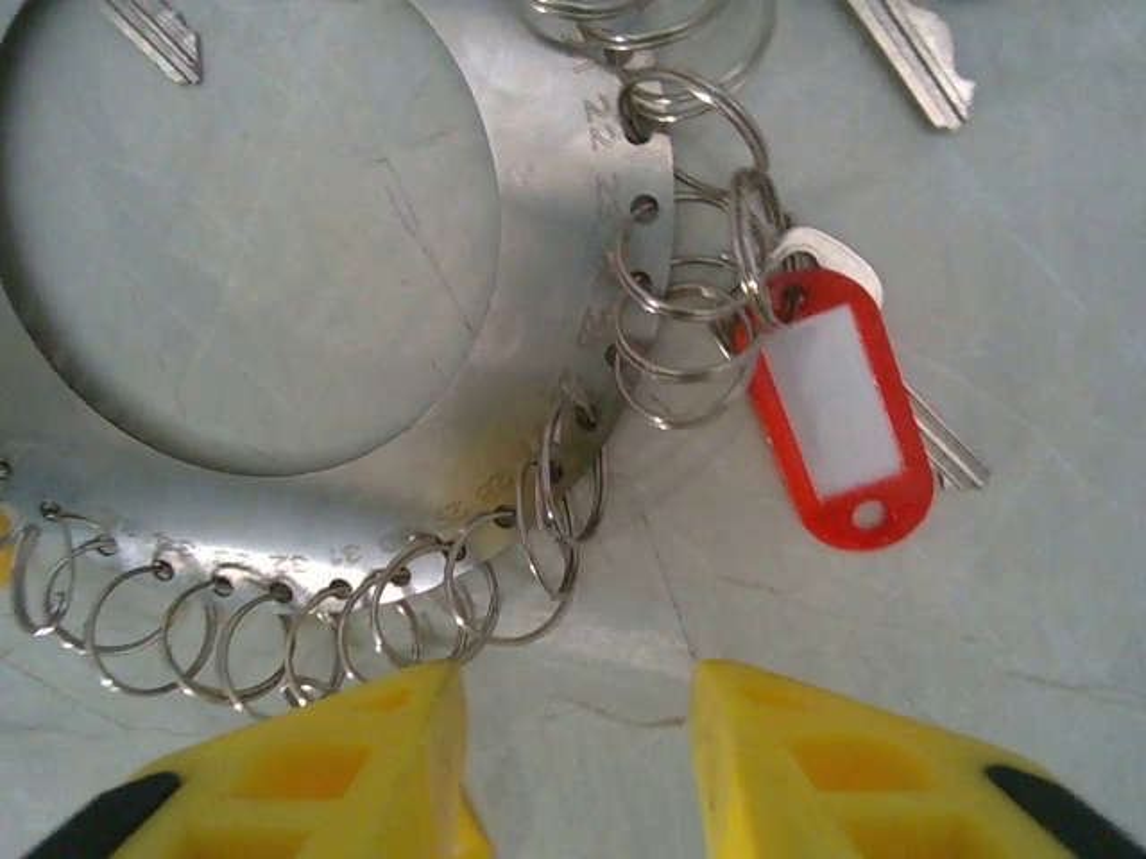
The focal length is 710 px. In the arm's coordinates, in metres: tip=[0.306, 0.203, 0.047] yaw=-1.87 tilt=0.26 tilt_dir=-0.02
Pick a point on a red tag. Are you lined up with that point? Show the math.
Red tag: at (829, 394)
Going straight down, the gripper lands at: (589, 585)
Offset right in the image ≈ 0.039 m
Offset up in the image ≈ 0.035 m
Image right, in the arm's axes = (cos(yaw), sin(yaw)) = (cos(-1.87), sin(-1.87)) = (-0.295, -0.956)
Image up, in the arm's axes = (-sin(yaw), cos(yaw)) = (0.956, -0.295)
Move = offset right × image right + offset up × image up = 0.039 × (-0.295, -0.956) + 0.035 × (0.956, -0.295) = (0.022, -0.048) m
Goal = tip + move = (0.306, 0.203) + (0.022, -0.048) = (0.328, 0.155) m
Length of the move = √(0.022² + (-0.048)²) = 0.053 m
Lined up (within 0.02 m)? 0.053 ≥ 0.02, so no
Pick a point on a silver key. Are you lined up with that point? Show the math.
Silver key: at (169, 31)
Going straight down, the gripper lands at: (589, 585)
Offset right in the image ≈ -0.067 m
Offset up in the image ≈ 0.095 m
Image right, in the arm's axes = (cos(yaw), sin(yaw)) = (cos(-1.87), sin(-1.87)) = (-0.295, -0.956)
Image up, in the arm's axes = (-sin(yaw), cos(yaw)) = (0.956, -0.295)
Move = offset right × image right + offset up × image up = -0.067 × (-0.295, -0.956) + 0.095 × (0.956, -0.295) = (0.111, 0.036) m
Goal = tip + move = (0.306, 0.203) + (0.111, 0.036) = (0.417, 0.239) m
Length of the move = √(0.111² + 0.036²) = 0.117 m
Lined up (within 0.02 m)? 0.117 ≥ 0.02, so no
